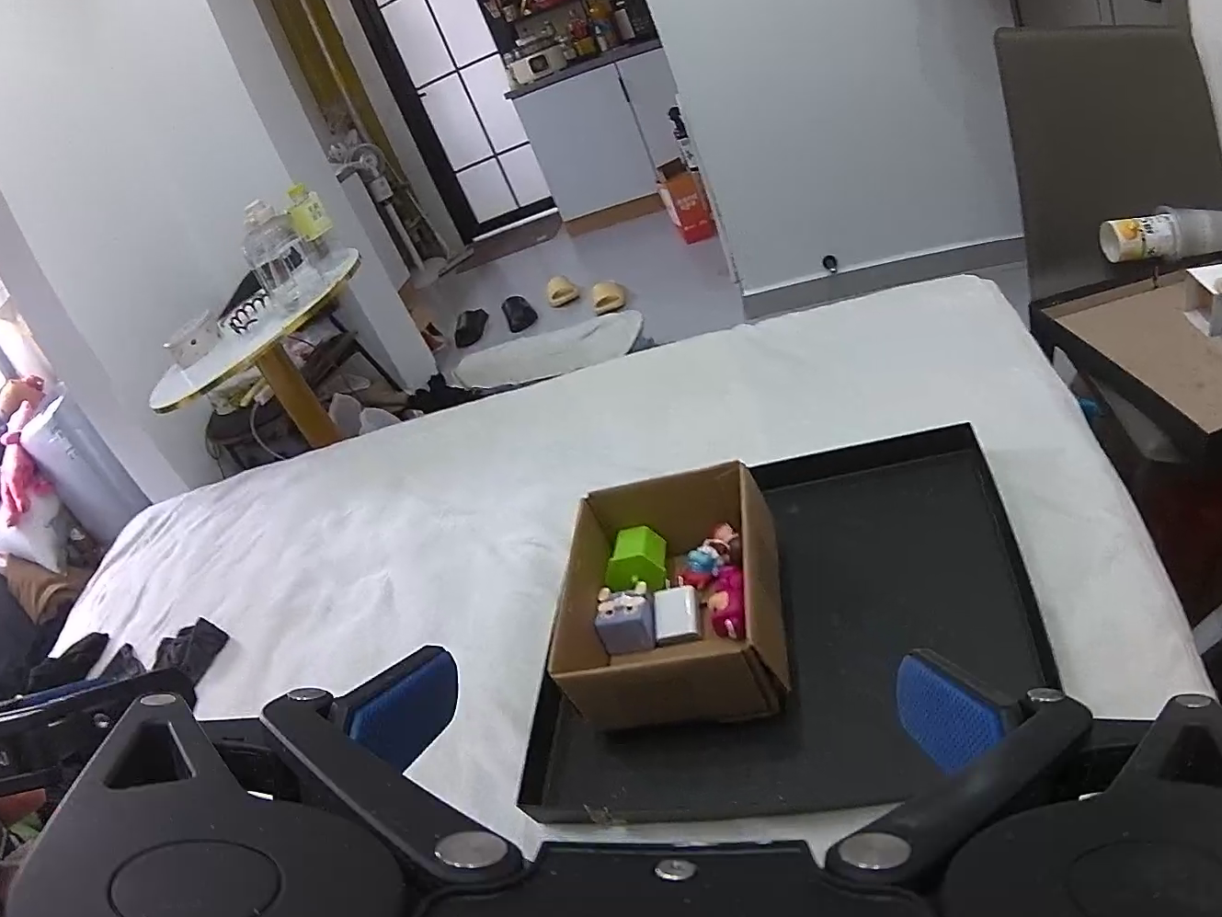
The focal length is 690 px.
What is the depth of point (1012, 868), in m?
0.050
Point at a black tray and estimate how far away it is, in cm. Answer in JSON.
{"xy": [913, 563], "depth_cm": 54.0}
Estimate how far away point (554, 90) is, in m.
2.422
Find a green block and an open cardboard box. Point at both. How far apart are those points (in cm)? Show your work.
Green block: at (640, 555), depth ~ 56.8 cm
Open cardboard box: at (673, 682), depth ~ 43.6 cm
Difference across the image ~ 7.7 cm
Depth difference = 56.8 - 43.6 = 13.2 cm
Straight-line distance = sqrt(difference across the image**2 + depth difference**2) = sqrt(7.7**2 + 13.2**2) = 15.3 cm
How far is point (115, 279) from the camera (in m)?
1.359
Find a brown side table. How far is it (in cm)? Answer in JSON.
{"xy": [1161, 350], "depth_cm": 63.9}
